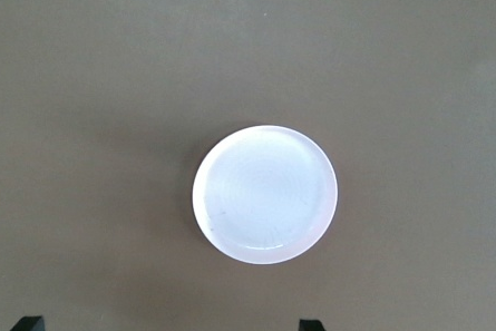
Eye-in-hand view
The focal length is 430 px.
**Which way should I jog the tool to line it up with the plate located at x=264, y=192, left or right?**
Right

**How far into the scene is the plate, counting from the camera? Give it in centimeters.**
56.7 cm

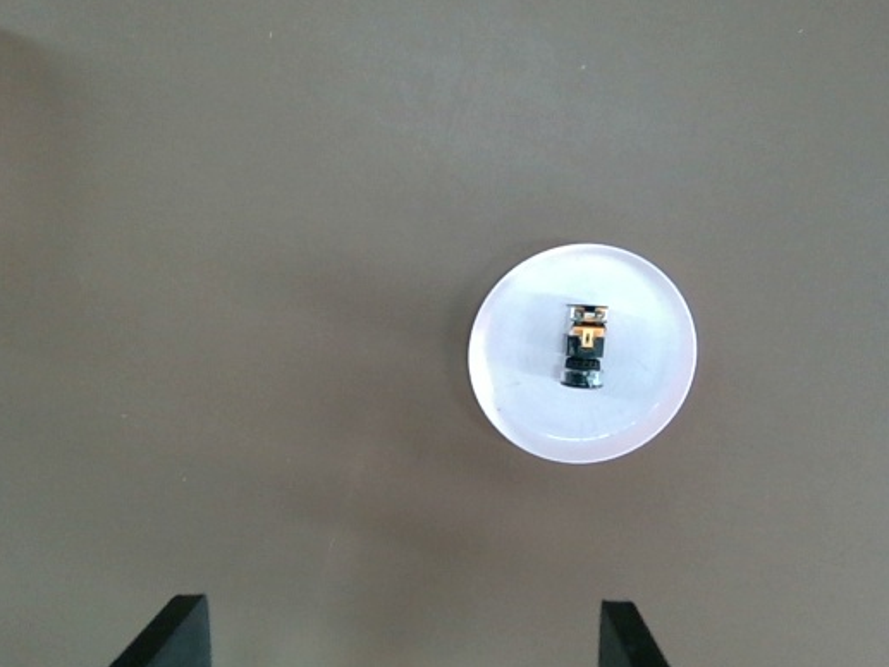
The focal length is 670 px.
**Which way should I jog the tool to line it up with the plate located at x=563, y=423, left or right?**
Right

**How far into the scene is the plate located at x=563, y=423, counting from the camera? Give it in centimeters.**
57.6 cm

